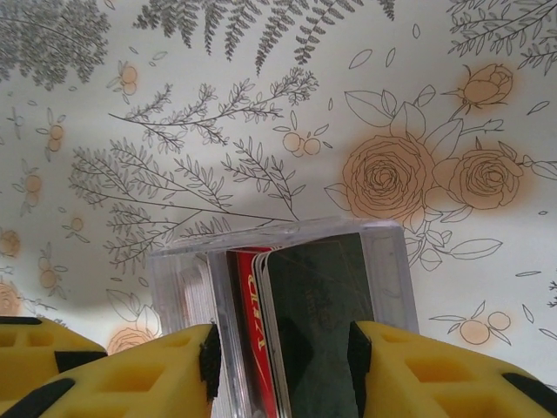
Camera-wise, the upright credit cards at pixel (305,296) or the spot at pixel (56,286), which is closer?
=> The upright credit cards at pixel (305,296).
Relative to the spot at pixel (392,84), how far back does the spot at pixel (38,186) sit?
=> 2.3 inches.
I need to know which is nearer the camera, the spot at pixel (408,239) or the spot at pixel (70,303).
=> The spot at pixel (408,239).
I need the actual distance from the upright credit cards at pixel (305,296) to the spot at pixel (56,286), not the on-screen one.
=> 7.2 inches.
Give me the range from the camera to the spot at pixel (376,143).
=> 6.2 inches.
